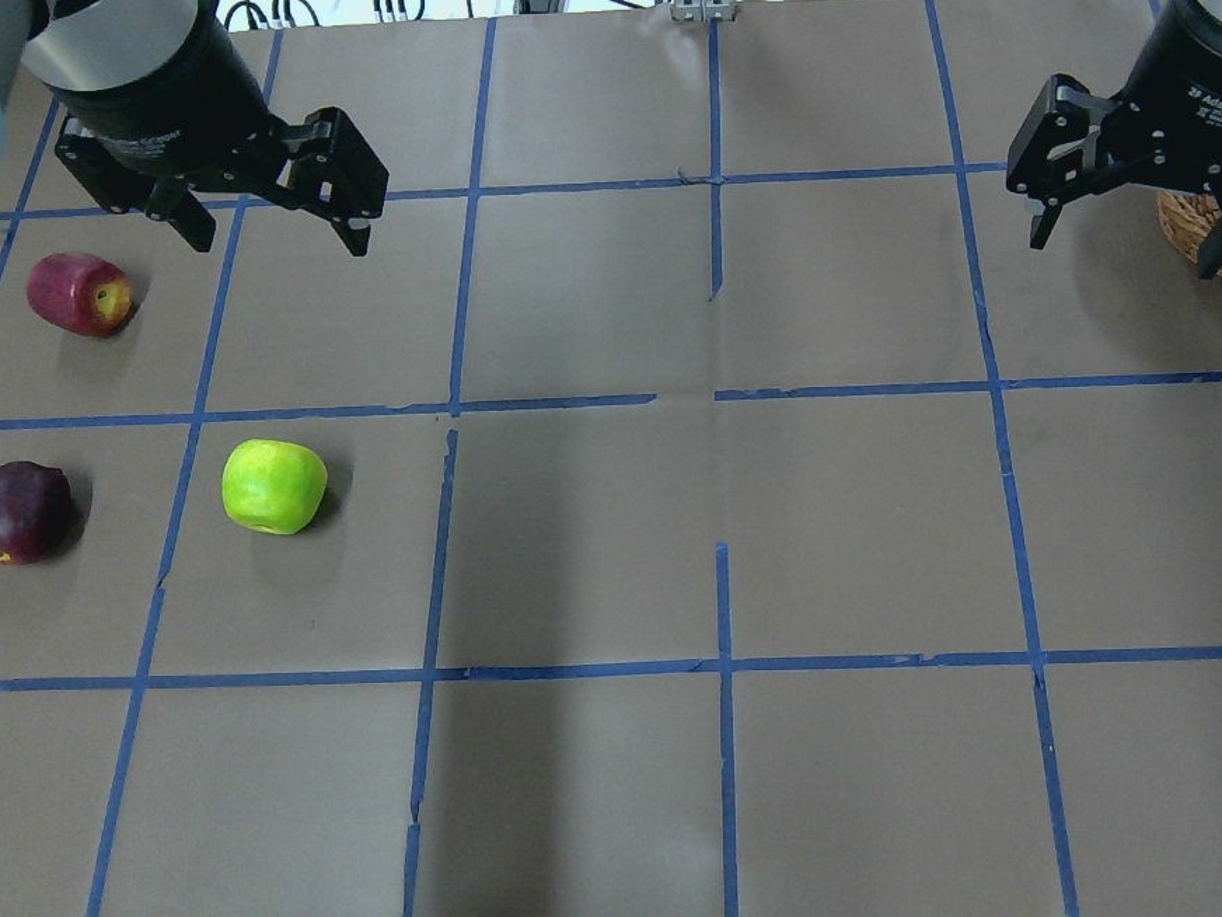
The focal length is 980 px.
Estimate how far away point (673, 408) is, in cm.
88.1
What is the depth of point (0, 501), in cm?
80.5
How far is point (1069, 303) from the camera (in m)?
0.91
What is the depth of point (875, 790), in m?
0.74
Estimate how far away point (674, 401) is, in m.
0.88
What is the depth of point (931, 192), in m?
0.96
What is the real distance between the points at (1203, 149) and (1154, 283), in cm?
51.5
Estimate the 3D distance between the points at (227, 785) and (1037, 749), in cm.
63.0
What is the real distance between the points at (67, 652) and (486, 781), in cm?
38.0
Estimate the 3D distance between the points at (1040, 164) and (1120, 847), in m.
0.52
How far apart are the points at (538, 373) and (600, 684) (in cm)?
29.0
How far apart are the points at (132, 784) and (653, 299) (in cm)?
59.1
